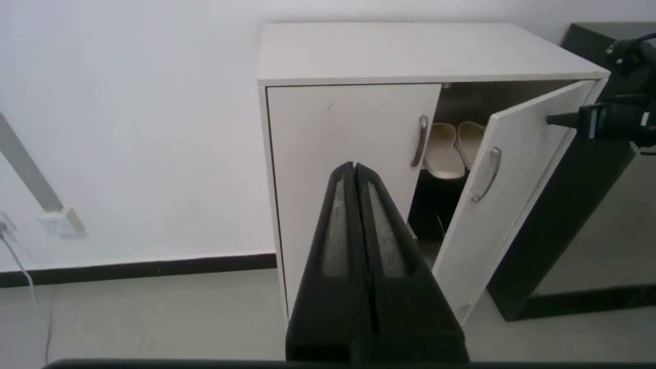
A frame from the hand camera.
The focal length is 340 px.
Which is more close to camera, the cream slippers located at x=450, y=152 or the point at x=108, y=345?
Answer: The nearer one is the cream slippers located at x=450, y=152.
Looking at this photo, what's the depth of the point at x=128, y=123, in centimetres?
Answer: About 69.3 centimetres from the camera.
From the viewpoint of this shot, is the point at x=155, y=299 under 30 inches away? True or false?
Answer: False.
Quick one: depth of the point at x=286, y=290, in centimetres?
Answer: That's 68.0 centimetres.
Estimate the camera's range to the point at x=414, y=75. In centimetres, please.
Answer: Roughly 41.9 centimetres from the viewpoint.
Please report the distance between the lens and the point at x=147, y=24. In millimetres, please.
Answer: 580 millimetres from the camera.
